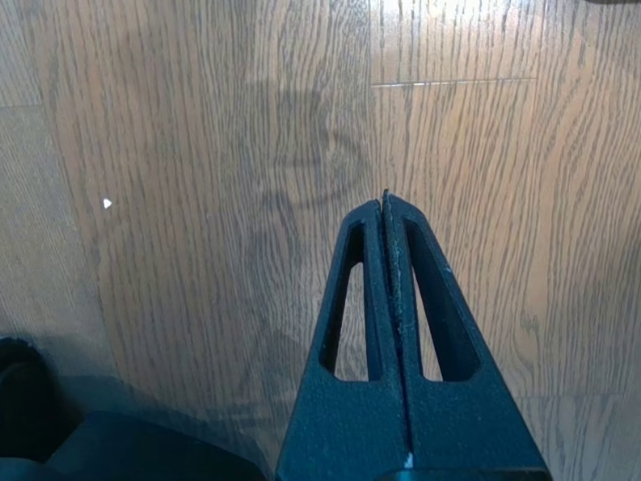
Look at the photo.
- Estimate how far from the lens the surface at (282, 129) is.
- approximately 15.9 in
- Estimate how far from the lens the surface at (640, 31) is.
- approximately 14.6 in
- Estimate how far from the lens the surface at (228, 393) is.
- approximately 20.2 in
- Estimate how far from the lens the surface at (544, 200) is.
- approximately 16.7 in
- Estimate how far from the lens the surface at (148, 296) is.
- approximately 18.5 in
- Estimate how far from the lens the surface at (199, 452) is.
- approximately 18.9 in
